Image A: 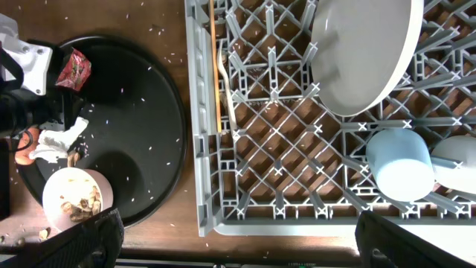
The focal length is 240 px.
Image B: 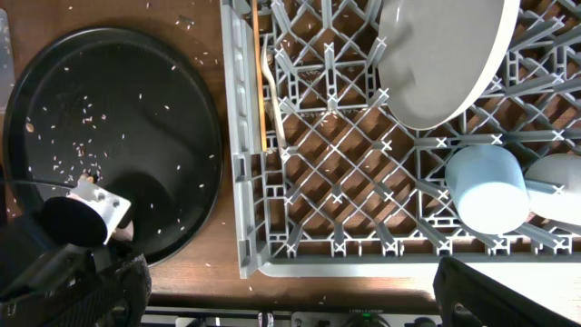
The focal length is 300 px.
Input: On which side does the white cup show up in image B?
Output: right
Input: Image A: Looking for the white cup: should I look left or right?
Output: right
